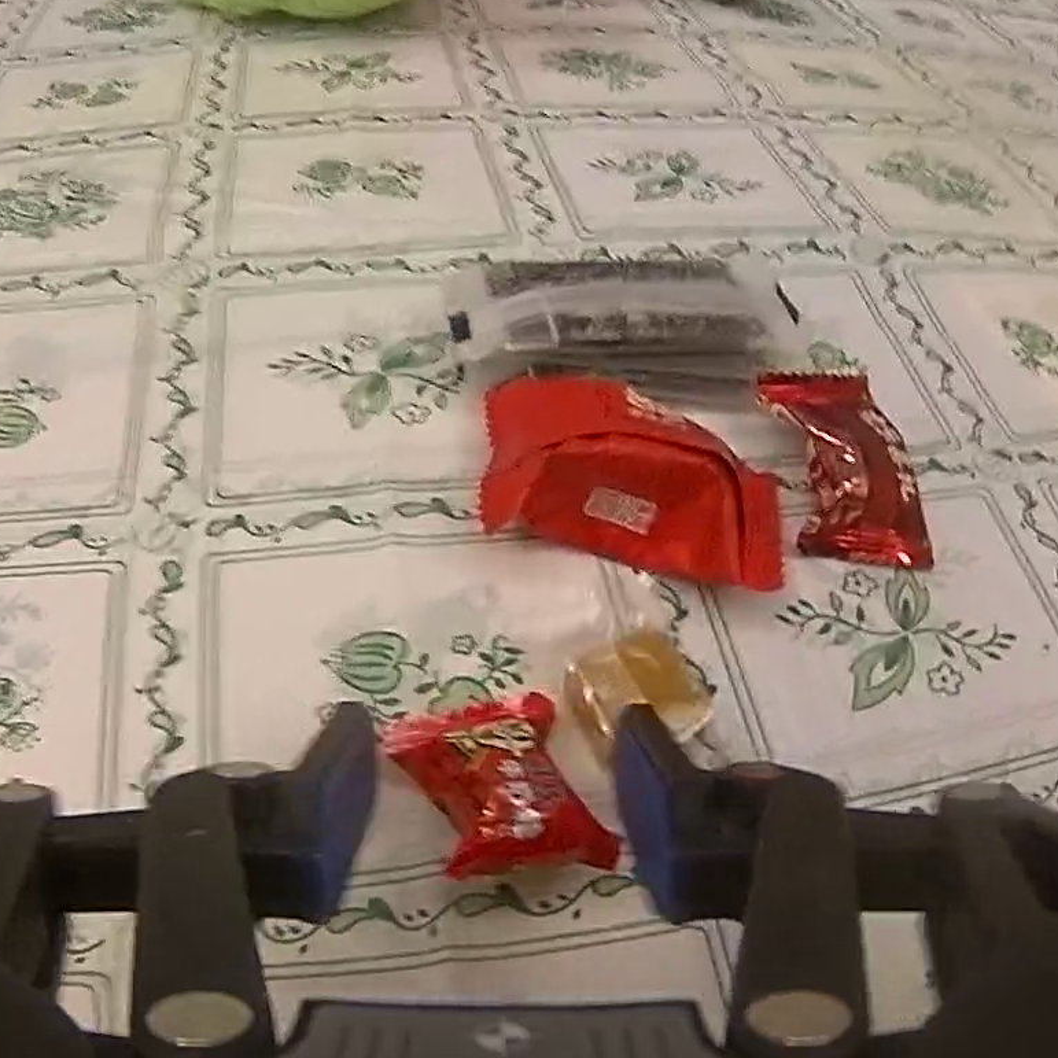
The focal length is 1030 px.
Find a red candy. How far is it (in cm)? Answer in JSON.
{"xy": [867, 497], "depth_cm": 21.4}
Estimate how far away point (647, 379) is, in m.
0.23
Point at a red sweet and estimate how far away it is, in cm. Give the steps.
Location: (593, 467)
Opposite edges: (491, 441), (776, 511)
Size in pixels = √((776 - 491)² + (511 - 441)²) = 293 px
True size ≈ 6.2 cm
Distance = focal length · true size / size in pixels = 1030 · 6.2 / 293 = 21.8 cm
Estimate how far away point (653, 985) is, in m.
0.15
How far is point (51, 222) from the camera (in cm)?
27.9
